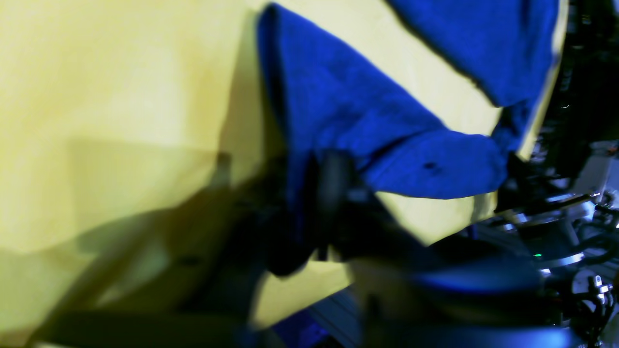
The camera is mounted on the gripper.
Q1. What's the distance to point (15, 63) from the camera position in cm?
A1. 6.2

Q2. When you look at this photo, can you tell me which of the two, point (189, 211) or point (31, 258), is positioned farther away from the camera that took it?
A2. point (189, 211)

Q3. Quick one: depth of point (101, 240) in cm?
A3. 8.6

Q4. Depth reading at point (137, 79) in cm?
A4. 8.0

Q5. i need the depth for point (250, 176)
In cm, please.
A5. 11.1

